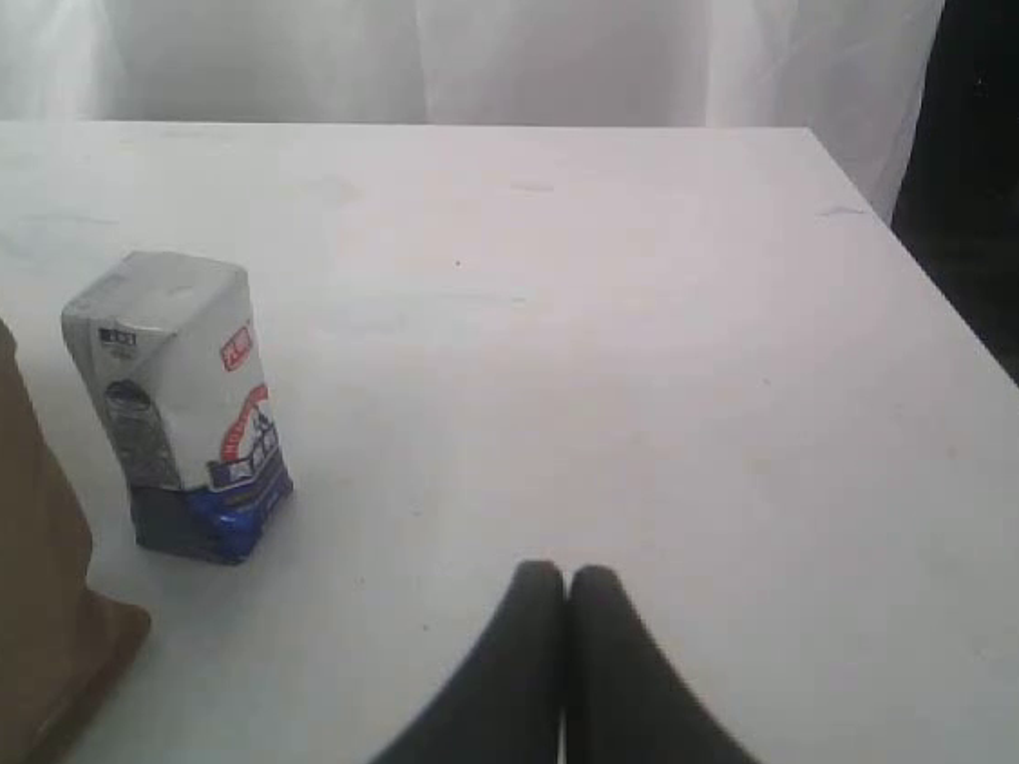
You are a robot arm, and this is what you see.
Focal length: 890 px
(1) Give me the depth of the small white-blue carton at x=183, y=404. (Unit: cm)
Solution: About 29.5 centimeters
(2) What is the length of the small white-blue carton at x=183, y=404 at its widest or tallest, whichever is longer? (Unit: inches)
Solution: About 4.5 inches
